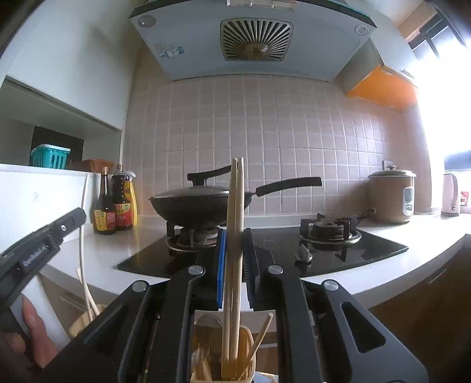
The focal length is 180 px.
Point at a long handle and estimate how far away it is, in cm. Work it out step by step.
Location: (305, 181)
Endpoints: (254, 191), (321, 179)
Size in the image = √((321 − 254)² + (191 − 179)²) = 68 px
Physical size ≈ 17.2 cm
Distance from the camera = focal length × physical size / size in the image = 180 × 17.2 / 68 = 45.5 cm
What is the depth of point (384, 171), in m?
0.60
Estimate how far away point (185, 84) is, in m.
0.81
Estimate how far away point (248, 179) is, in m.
0.81
